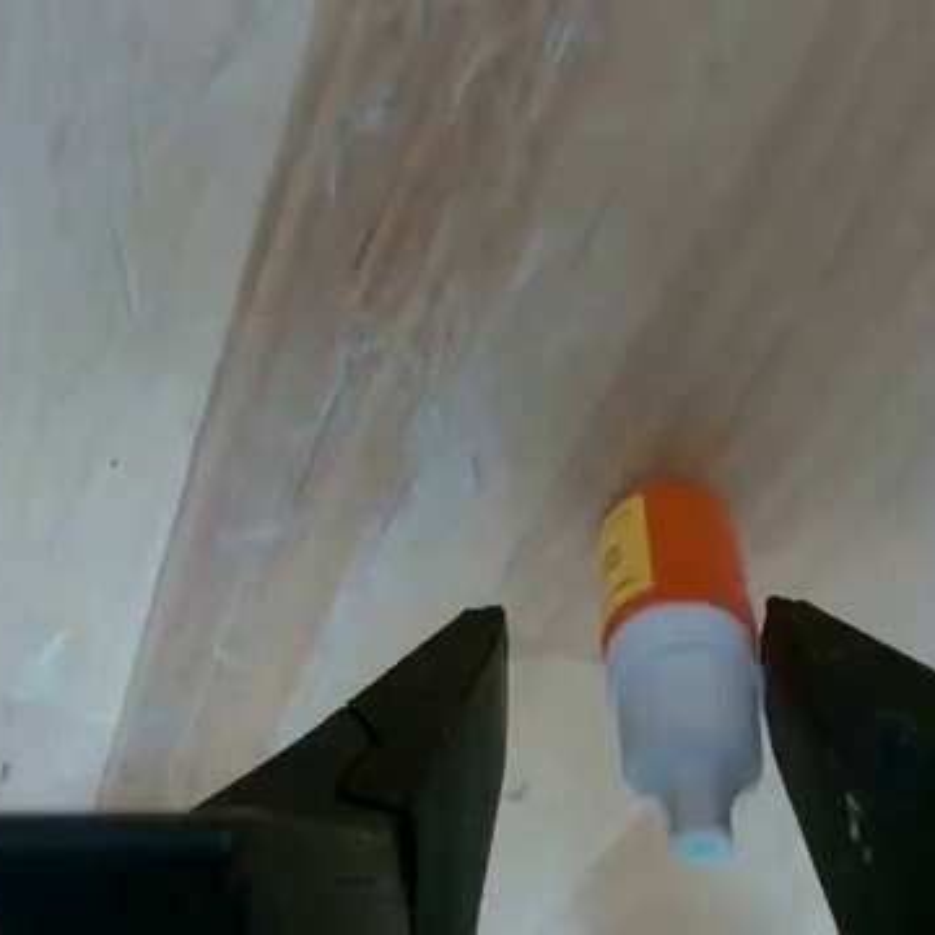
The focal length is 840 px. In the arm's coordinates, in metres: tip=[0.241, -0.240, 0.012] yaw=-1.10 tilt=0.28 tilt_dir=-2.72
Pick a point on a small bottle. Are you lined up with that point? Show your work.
Small bottle: pixel (679, 619)
Going straight down, the gripper lands at: (627, 622)
Offset right in the picture ≈ 0.005 m
Offset up in the picture ≈ 0.011 m
Picture right, in the arm's axes = (cos(yaw), sin(yaw)) = (cos(-1.10), sin(-1.10)) = (0.454, -0.891)
Picture up, in the arm's axes = (-sin(yaw), cos(yaw)) = (0.891, 0.454)
Move = offset right * picture right + offset up * picture up = 0.005 * (0.454, -0.891) + 0.011 * (0.891, 0.454) = (0.012, 0.001) m
New position = tip + move = (0.241, -0.240) + (0.012, 0.001) = (0.253, -0.239) m
Distance to move = sqrt(0.012^2 + 0.001^2) = 0.012 m
Lined up (within 0.02 m)? 0.012 < 0.02, so yes
